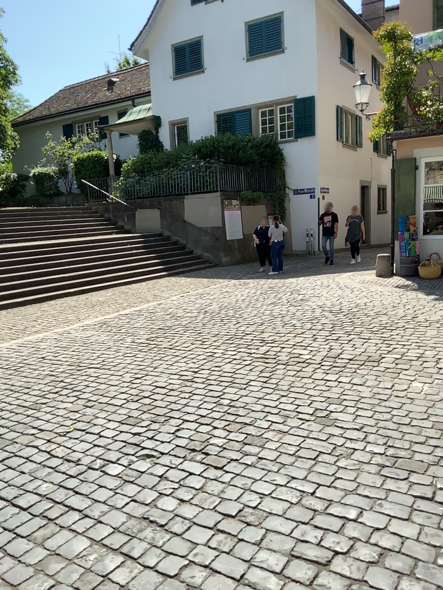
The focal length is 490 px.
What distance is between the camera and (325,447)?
3252 mm

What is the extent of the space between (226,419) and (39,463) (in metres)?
1.36

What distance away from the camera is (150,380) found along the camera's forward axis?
4750mm

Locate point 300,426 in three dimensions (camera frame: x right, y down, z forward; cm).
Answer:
(57, 97, 358)

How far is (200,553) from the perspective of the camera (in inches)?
92.4

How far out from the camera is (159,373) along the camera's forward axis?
16.2 ft

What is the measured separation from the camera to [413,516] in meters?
2.48

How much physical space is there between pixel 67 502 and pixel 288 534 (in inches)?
51.7

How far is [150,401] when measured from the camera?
4223 mm

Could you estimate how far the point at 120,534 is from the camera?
255 cm

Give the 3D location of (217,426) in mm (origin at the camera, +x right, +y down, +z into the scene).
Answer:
(-41, 994, 3656)

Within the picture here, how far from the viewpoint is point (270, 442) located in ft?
11.1

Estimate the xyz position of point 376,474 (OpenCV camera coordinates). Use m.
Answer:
(0.90, 1.07, 2.88)

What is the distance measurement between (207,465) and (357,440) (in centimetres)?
103

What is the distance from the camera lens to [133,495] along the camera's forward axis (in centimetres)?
287
